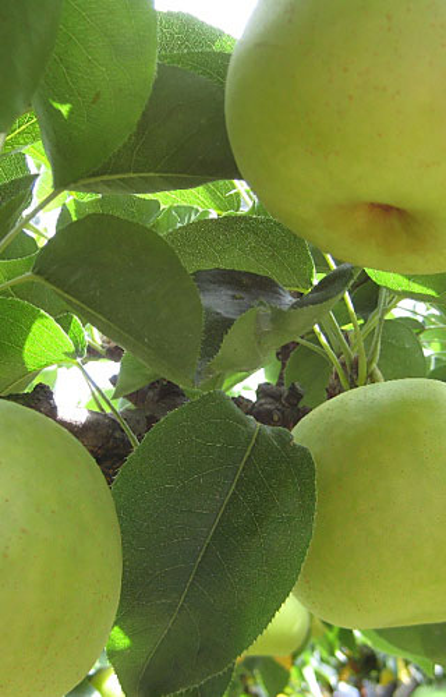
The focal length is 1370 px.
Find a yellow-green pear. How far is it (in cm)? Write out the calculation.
Position in the image: (285, 630)
Endpoints: (261, 654), (305, 608)
Apparent span = sqrt((305 - 261)^2 + (654 - 608)^2) = 64 px
Real span: about 3.8 cm
Depth = focal length * real span / apparent span = 1370 * 3.8 / 64 = 81.3 cm
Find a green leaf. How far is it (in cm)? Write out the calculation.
Position in the image: (127, 290)
Endpoints: (60, 230), (197, 354)
Apparent span = sqrt((197 - 60)^2 + (354 - 230)^2) = 185 px
Real span: about 6.3 cm
Depth = focal length * real span / apparent span = 1370 * 6.3 / 185 = 46.7 cm
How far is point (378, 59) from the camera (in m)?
0.424
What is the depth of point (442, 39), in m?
0.421
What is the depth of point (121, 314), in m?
0.472
